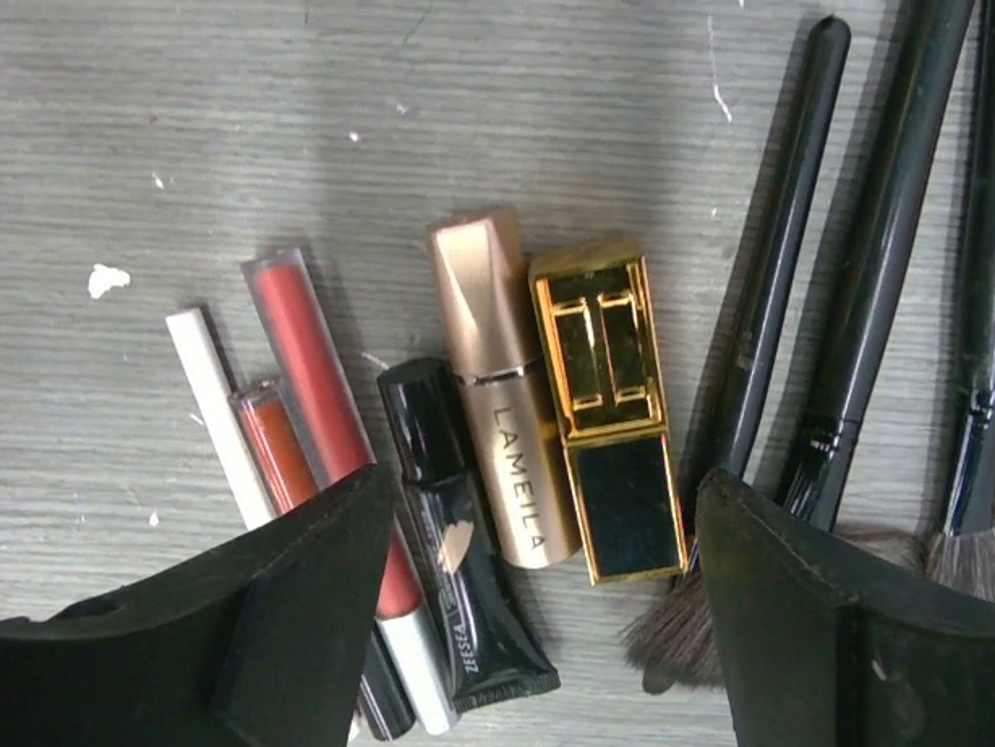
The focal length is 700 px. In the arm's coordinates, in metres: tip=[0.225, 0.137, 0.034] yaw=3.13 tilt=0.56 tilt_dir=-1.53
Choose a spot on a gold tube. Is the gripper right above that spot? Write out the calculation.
Gold tube: at (498, 373)
Where the gripper would land: (540, 472)
Gap right in the picture ≈ -0.008 m
Gap up in the picture ≈ 0.023 m
Picture right, in the arm's axes = (cos(yaw), sin(yaw)) = (cos(3.13), sin(3.13)) = (-1.000, 0.012)
Picture up, in the arm's axes = (-sin(yaw), cos(yaw)) = (-0.012, -1.000)
Move = gap right × picture right + gap up × picture up = -0.008 × (-1.000, 0.012) + 0.023 × (-0.012, -1.000) = (0.008, -0.023) m
New position = tip + move = (0.225, 0.137) + (0.008, -0.023) = (0.233, 0.114) m
Length of the move = √(0.008² + (-0.023)²) = 0.024 m
Lined up (within 0.02 m)? 0.024 ≥ 0.02, so no
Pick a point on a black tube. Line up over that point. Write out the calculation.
Black tube: at (456, 529)
Where the gripper would land: (540, 472)
Gap right in the picture ≈ -0.020 m
Gap up in the picture ≈ -0.015 m
Picture right, in the arm's axes = (cos(yaw), sin(yaw)) = (cos(3.13), sin(3.13)) = (-1.000, 0.012)
Picture up, in the arm's axes = (-sin(yaw), cos(yaw)) = (-0.012, -1.000)
Move = gap right × picture right + gap up × picture up = -0.020 × (-1.000, 0.012) + (-0.015) × (-0.012, -1.000) = (0.020, 0.015) m
New position = tip + move = (0.225, 0.137) + (0.020, 0.015) = (0.245, 0.152) m
Length of the move = √(0.020² + 0.015²) = 0.025 m
Already lined up (within 0.02 m)? 0.025 ≥ 0.02, so no
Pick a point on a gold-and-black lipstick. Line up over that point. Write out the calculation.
Gold-and-black lipstick: at (611, 404)
Where the gripper would land: (540, 472)
Gap right in the picture ≈ 0.015 m
Gap up in the picture ≈ 0.017 m
Picture right, in the arm's axes = (cos(yaw), sin(yaw)) = (cos(3.13), sin(3.13)) = (-1.000, 0.012)
Picture up, in the arm's axes = (-sin(yaw), cos(yaw)) = (-0.012, -1.000)
Move = gap right × picture right + gap up × picture up = 0.015 × (-1.000, 0.012) + 0.017 × (-0.012, -1.000) = (-0.015, -0.017) m
New position = tip + move = (0.225, 0.137) + (-0.015, -0.017) = (0.210, 0.120) m
Length of the move = √((-0.015)² + (-0.017)²) = 0.023 m
Already lined up (within 0.02 m)? 0.023 ≥ 0.02, so no
